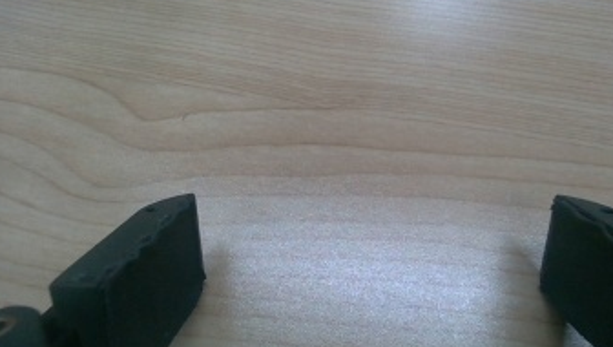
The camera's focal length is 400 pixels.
Q: The spot at pixel column 114, row 11 — depth?
Options: 15.6 centimeters | 7.8 centimeters | 11.1 centimeters
A: 15.6 centimeters
Q: Give the 3D distance separating the spot at pixel column 114, row 11 and the spot at pixel column 467, row 329.
Options: 8.7 centimeters | 16.2 centimeters
A: 16.2 centimeters
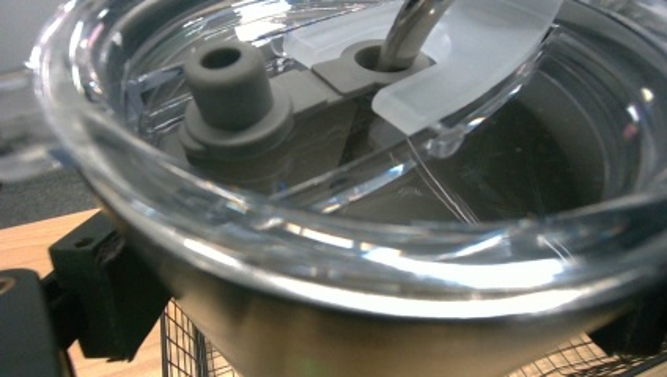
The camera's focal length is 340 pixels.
Q: The spot at pixel column 62, row 233 — depth?
Options: 54.0 centimeters | 31.8 centimeters | 11.0 centimeters | 18.7 centimeters
A: 31.8 centimeters
Q: Give the 3D distance separating the spot at pixel column 32, row 208 and the spot at pixel column 21, row 261.
Options: 105.1 centimeters | 61.8 centimeters
A: 105.1 centimeters
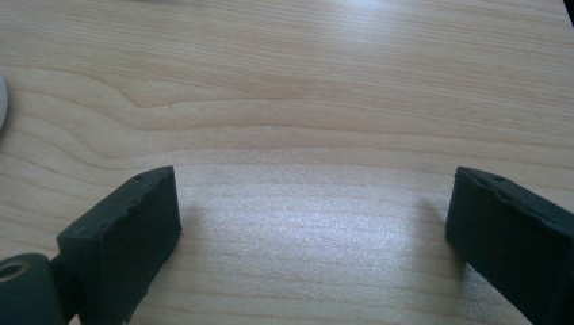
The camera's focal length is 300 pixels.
Q: The spot at pixel column 421, row 241 — depth?
Options: 2.3 centimeters | 20.6 centimeters | 4.8 centimeters | 9.9 centimeters
A: 9.9 centimeters
Q: Give the 3D distance separating the spot at pixel column 298, row 160 and the spot at pixel column 261, row 285.
Options: 9.9 centimeters | 4.6 centimeters
A: 4.6 centimeters
